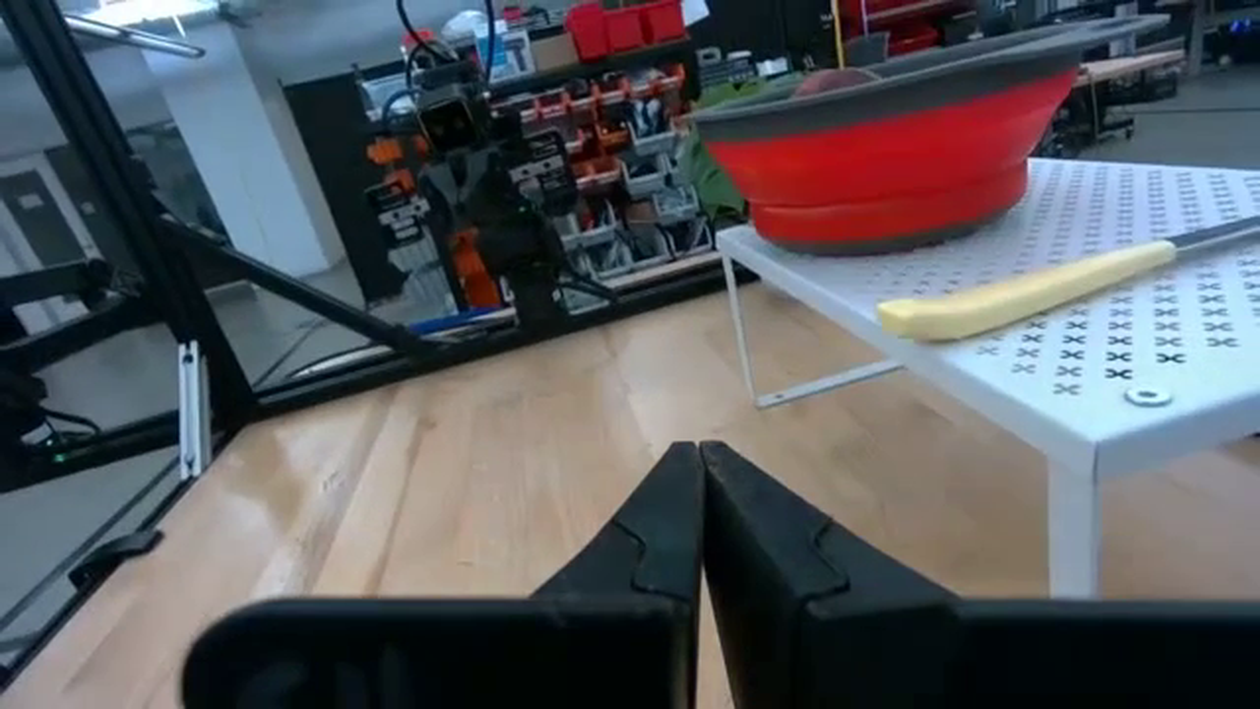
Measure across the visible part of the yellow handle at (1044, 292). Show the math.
Real size: about 10.1 cm
Endpoints: (883, 329), (1152, 268)
Size in pixels = sqrt((1152 - 883)^2 + (329 - 268)^2) = 276 px
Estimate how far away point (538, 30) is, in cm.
220.8
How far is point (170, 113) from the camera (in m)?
4.470
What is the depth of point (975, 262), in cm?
27.8
